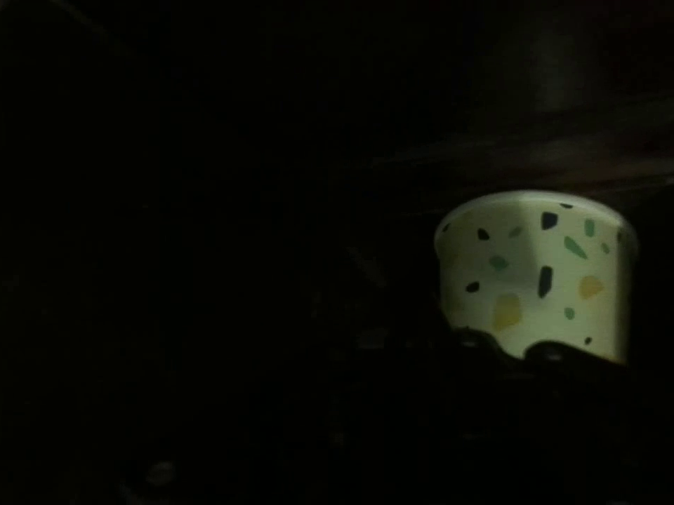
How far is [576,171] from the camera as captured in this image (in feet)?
0.698

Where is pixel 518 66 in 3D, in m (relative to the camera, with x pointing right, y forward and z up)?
(0.063, 0.182, 0.065)

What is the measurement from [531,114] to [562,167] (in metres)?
0.029

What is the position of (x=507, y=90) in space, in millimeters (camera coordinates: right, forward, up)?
(63, 193, 60)

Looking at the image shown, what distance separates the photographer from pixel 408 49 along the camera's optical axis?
18.5 centimetres

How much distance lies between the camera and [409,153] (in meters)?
0.230

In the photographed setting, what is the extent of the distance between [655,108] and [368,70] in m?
0.102

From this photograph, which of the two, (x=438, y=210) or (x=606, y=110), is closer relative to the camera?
(x=606, y=110)

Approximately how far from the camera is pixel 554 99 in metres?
0.192

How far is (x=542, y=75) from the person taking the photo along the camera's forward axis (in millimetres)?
184

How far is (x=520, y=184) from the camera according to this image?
0.737 feet

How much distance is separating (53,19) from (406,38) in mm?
136

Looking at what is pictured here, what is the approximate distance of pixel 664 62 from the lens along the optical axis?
17.1 centimetres

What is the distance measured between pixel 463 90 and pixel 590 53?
43 millimetres

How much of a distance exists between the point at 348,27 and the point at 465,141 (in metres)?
0.070

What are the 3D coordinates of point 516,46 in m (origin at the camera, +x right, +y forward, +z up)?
(0.060, 0.176, 0.069)

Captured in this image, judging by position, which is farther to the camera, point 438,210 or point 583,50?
point 438,210

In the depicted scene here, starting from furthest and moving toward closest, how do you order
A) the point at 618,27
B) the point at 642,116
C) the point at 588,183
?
the point at 588,183 > the point at 642,116 > the point at 618,27

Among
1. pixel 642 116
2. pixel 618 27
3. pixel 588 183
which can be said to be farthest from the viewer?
pixel 588 183

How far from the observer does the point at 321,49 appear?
7.55 inches

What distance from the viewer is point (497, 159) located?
0.717ft

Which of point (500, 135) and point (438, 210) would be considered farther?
point (438, 210)
